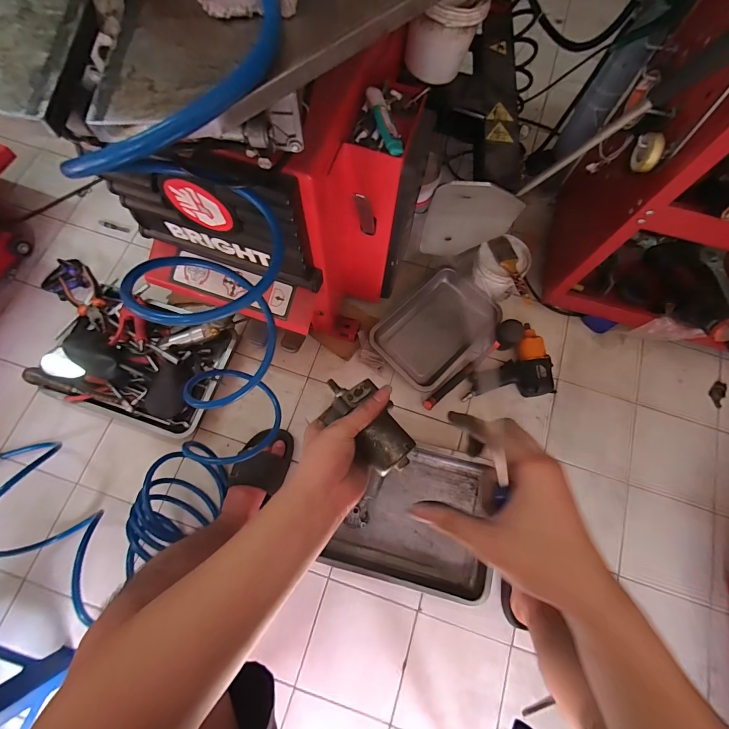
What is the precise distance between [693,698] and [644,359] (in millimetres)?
926

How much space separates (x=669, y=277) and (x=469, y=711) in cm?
108.0

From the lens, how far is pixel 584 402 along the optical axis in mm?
914

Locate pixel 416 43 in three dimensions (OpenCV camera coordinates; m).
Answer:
(0.088, -0.546, 0.613)

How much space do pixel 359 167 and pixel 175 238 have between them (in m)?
0.366

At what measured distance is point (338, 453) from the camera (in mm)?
324

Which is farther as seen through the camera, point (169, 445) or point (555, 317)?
point (555, 317)

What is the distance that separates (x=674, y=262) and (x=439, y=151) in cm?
72.4

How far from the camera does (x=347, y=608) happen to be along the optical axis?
762mm

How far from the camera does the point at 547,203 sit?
41.36 inches

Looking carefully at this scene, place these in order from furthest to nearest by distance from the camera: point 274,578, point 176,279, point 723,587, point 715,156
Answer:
point 723,587 → point 176,279 → point 715,156 → point 274,578

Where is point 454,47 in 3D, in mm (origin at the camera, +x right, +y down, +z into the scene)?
(153, -541, 613)

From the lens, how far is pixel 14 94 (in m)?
0.226

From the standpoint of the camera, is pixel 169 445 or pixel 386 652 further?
pixel 169 445

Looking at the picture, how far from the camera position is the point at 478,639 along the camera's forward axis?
741 millimetres

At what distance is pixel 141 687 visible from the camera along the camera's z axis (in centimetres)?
23.5

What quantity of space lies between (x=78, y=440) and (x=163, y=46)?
35.04 inches

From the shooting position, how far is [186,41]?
0.248m

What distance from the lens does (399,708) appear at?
0.718m

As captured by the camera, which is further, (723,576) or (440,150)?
(440,150)

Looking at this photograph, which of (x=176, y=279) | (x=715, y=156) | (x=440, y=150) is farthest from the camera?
(x=440, y=150)

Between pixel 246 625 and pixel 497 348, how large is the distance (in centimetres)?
81.5

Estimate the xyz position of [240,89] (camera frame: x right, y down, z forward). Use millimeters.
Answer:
(-81, -180, 235)
